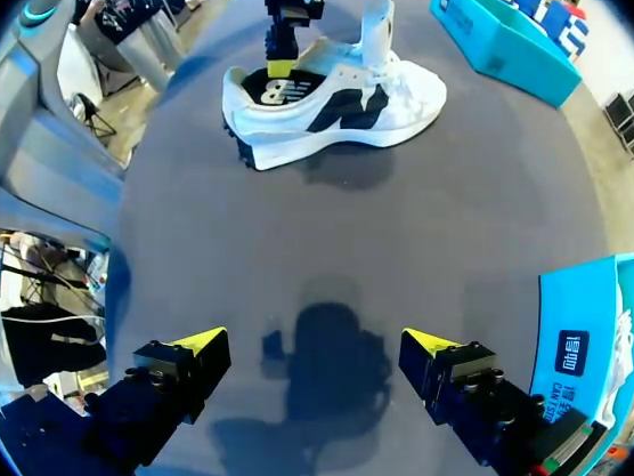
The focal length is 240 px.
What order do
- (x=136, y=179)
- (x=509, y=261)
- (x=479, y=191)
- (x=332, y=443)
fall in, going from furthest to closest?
(x=136, y=179), (x=479, y=191), (x=509, y=261), (x=332, y=443)

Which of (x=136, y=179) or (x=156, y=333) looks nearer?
(x=156, y=333)

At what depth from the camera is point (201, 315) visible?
0.802 feet

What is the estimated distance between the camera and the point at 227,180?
28.5 cm

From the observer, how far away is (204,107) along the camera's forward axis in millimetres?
325

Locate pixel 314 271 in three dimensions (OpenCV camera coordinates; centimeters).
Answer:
(-0.3, 3.5, 25.0)

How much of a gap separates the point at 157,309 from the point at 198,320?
0.067 metres

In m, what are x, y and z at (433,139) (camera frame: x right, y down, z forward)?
(0.160, -0.136, 0.282)

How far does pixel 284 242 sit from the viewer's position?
10.23 inches

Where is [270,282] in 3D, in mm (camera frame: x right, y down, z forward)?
(-49, 47, 250)

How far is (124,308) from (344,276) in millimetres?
310

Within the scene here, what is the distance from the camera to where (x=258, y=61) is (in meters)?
0.349

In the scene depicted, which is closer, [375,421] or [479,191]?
[375,421]

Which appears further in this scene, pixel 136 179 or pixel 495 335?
pixel 136 179

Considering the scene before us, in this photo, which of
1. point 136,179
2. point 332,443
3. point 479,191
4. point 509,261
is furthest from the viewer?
point 136,179

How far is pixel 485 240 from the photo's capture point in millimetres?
245

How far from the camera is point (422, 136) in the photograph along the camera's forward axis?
28.4cm

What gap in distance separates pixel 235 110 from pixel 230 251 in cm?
15.4

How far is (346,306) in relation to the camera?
0.239 m

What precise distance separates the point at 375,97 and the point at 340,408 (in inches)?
13.38

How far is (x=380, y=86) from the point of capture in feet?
0.706

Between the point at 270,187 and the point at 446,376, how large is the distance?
10.15 inches

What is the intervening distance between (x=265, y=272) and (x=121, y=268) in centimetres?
23.3
